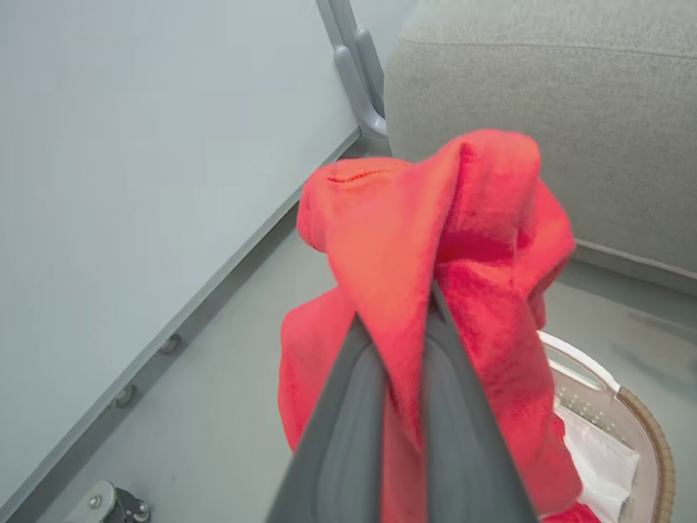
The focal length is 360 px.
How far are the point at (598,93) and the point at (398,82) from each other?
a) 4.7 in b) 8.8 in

b)

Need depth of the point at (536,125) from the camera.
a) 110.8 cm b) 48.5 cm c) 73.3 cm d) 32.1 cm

d)

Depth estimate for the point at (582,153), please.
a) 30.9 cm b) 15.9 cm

a)

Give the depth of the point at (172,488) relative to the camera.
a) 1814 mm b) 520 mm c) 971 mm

b)

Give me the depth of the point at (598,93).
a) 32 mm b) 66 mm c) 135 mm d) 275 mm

d)

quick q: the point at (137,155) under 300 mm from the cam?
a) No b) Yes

a)

